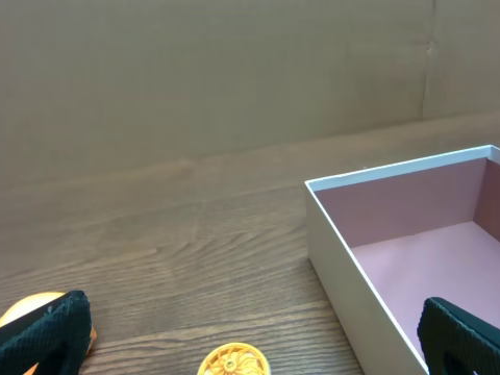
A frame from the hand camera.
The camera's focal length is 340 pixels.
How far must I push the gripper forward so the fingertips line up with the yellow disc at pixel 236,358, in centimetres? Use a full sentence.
The axial distance from the jaws to the yellow disc at pixel 236,358 is 9.1 centimetres.
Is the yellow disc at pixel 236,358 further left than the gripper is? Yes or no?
Yes
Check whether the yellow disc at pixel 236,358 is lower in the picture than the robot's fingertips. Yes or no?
Yes.
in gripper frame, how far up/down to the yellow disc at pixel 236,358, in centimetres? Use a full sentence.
For the arm to point straight at the yellow disc at pixel 236,358, its up/down shift in the end effector's frame is 14.1 centimetres down.
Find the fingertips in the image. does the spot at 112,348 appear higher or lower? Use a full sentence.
In the image, the spot at 112,348 appears lower than the fingertips.
